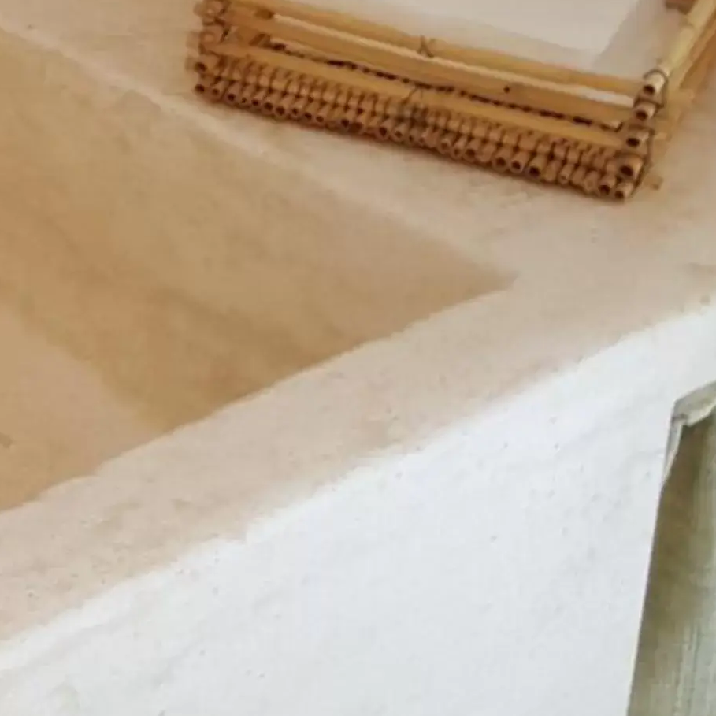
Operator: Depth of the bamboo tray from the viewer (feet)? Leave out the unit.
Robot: 4.7
